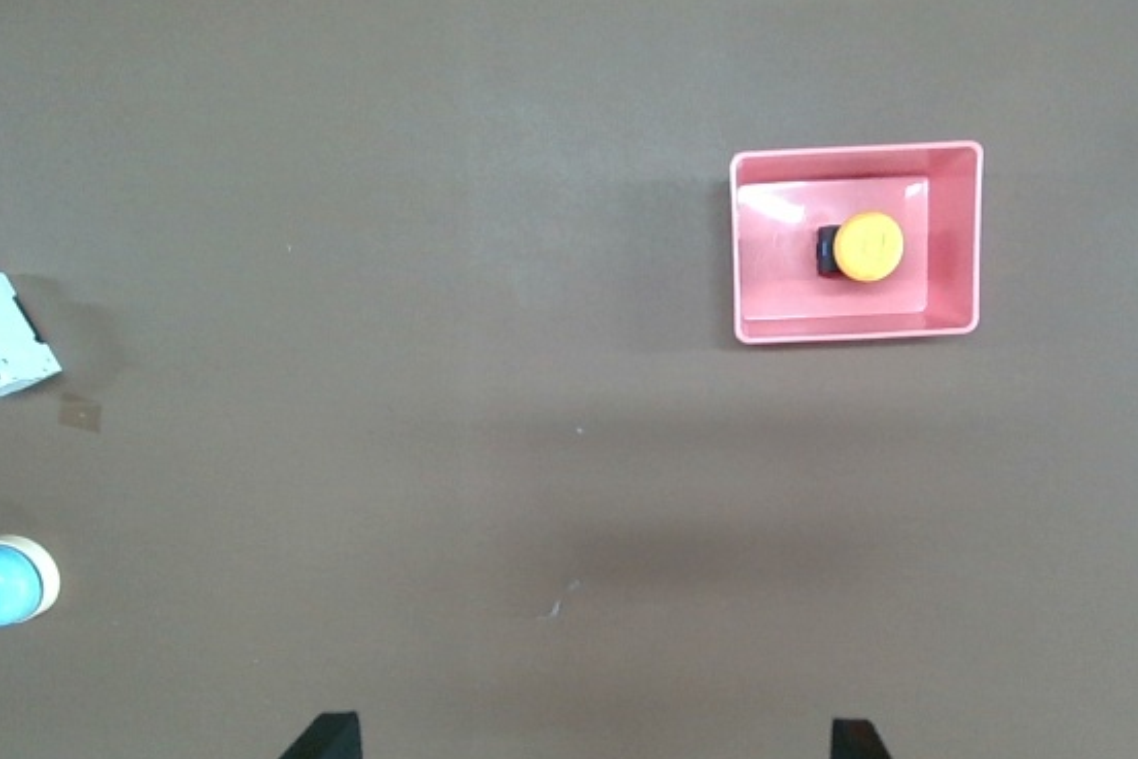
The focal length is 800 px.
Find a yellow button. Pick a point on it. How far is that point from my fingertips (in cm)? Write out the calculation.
Where the fingertips would meet: pixel (604, 739), depth ≈ 16.4 cm
Yellow button: pixel (868, 240), depth ≈ 45.4 cm
Ahead = object depth - fingertip depth = 45.4 - 16.4 = 29.0 cm
Right of the fingertips ≈ 13.2 cm
Down from the fingertips ≈ -17.9 cm
Straight-line distance = √(ahead² + right² + down²) = √(29.0² + 13.2² + (-17.9)²) = 36.5 cm
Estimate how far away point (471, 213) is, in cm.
52.9
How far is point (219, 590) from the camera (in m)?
0.585
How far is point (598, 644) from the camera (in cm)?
59.1
